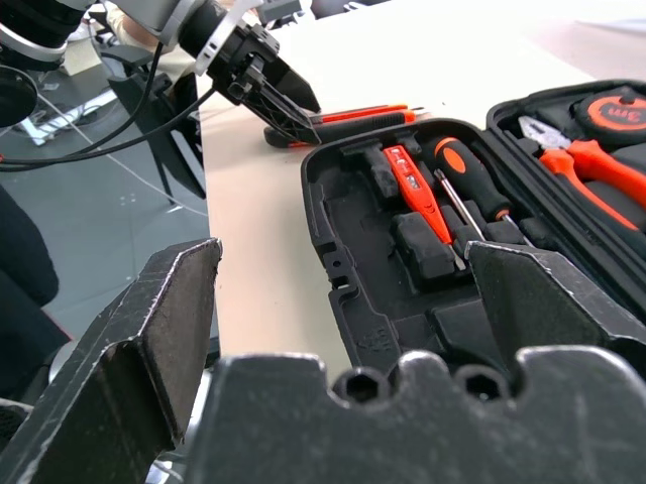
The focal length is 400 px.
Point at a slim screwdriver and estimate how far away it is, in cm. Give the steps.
Position in the image: (462, 168)
Endpoints: (463, 195), (490, 175)
Size in the image = √((490 - 463)² + (195 - 175)²) = 34 px
Physical size ≈ 2.2 cm
Distance = focal length · physical size / size in the image = 400 · 2.2 / 34 = 25.9 cm
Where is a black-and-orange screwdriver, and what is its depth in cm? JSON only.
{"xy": [418, 196], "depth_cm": 26.5}
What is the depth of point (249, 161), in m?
0.363
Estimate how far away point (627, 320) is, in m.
0.061
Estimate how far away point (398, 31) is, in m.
0.536
